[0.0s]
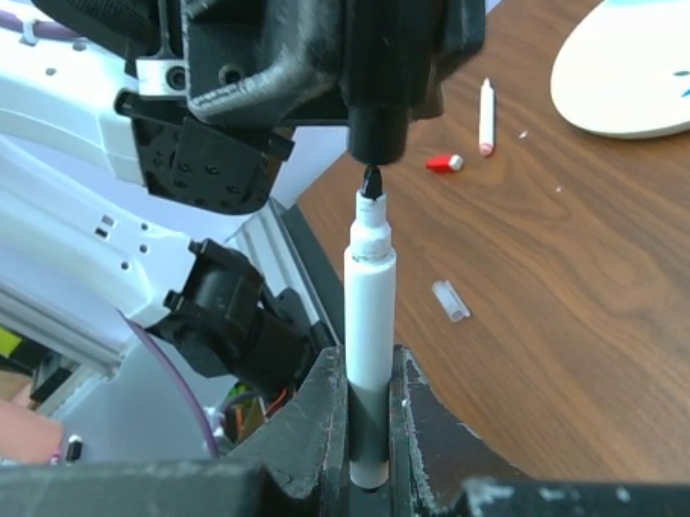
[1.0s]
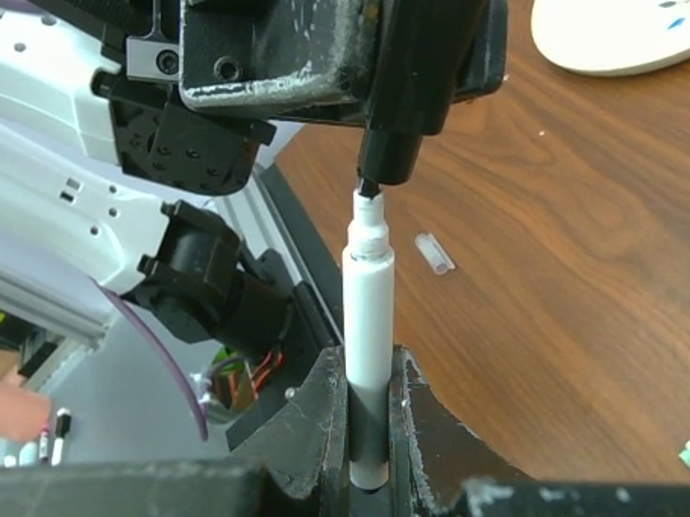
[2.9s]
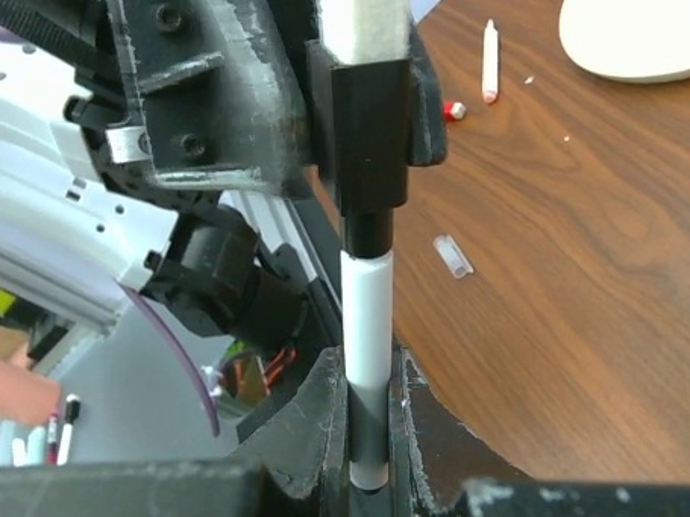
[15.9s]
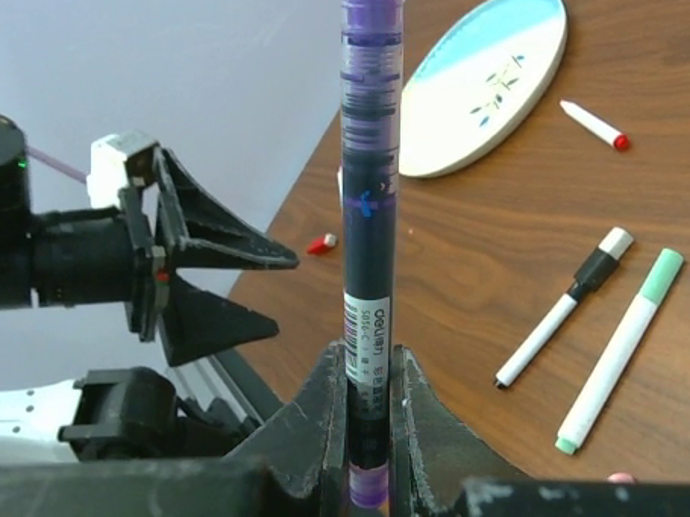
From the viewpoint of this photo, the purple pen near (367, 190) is 0.10 m away.
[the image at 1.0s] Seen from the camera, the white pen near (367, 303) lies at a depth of 0.11 m.
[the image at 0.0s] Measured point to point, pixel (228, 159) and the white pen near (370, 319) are 0.17 m apart.
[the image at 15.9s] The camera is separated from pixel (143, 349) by 0.79 m.
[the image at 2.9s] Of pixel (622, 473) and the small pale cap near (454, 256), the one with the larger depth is the small pale cap near (454, 256).
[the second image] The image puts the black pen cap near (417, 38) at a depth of 0.08 m.
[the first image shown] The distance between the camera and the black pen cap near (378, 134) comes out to 0.08 m.
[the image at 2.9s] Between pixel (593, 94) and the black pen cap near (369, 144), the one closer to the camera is the black pen cap near (369, 144).
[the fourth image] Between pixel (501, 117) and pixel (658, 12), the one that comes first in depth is pixel (658, 12).
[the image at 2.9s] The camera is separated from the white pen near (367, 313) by 0.11 m.
